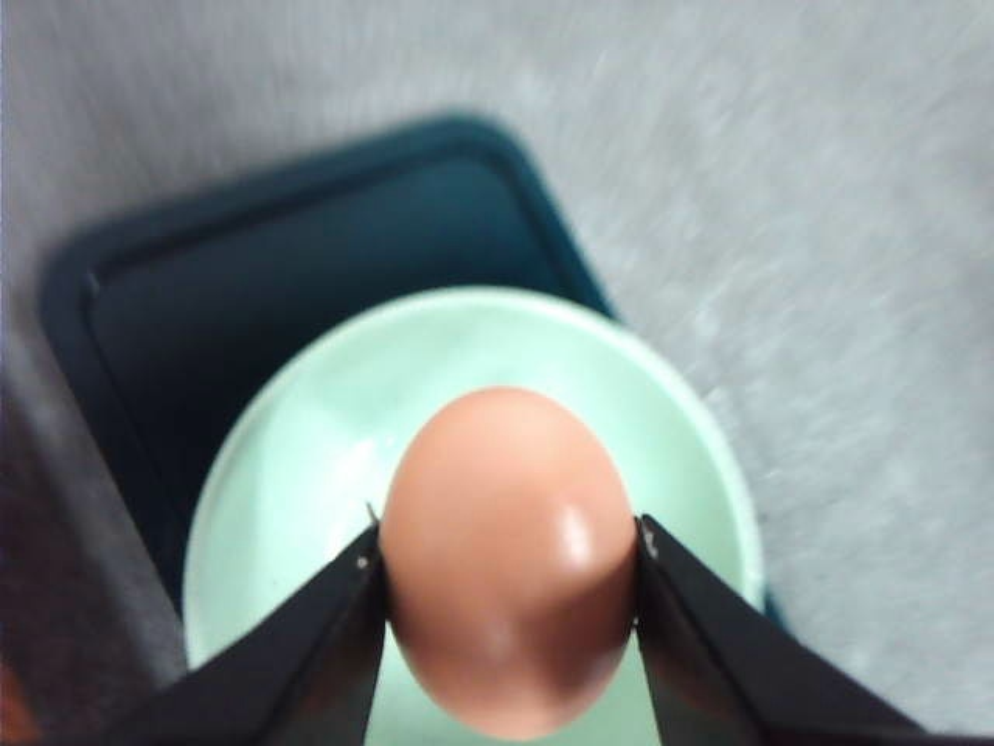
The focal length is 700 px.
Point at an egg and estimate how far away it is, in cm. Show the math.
Position in the image: (508, 524)
Opposite edges: (385, 563), (634, 563)
Span in pixels = 634 - 385 = 249 px
True span ~ 3.8 cm
Depth = focal length * true span / span in pixels = 700 * 3.8 / 249 = 10.7 cm
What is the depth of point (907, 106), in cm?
32.6
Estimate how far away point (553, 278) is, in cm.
25.3
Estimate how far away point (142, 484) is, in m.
0.20
